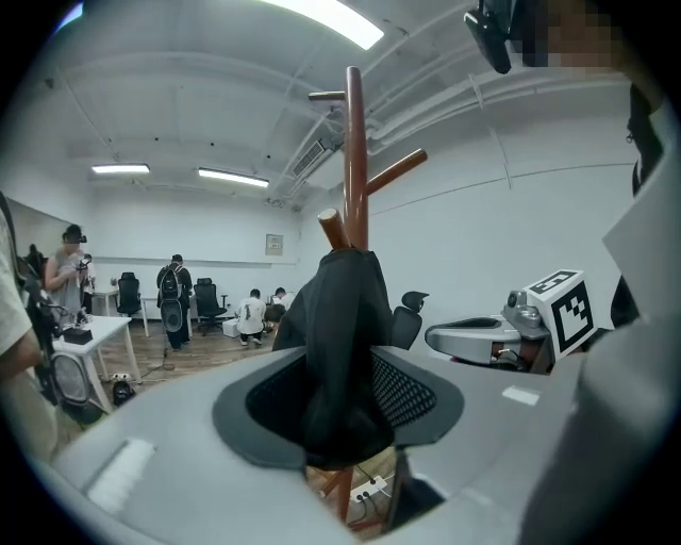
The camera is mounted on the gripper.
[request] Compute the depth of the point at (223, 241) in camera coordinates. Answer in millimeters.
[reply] That's 3301 mm.
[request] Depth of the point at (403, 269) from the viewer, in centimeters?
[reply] About 197.5 cm from the camera.
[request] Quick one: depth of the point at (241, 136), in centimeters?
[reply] The depth is 193.5 cm.
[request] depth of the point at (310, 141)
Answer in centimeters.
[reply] Maybe 225.6 cm.
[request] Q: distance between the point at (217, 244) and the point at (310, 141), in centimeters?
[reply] The distance is about 300.0 cm.
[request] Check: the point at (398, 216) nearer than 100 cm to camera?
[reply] no
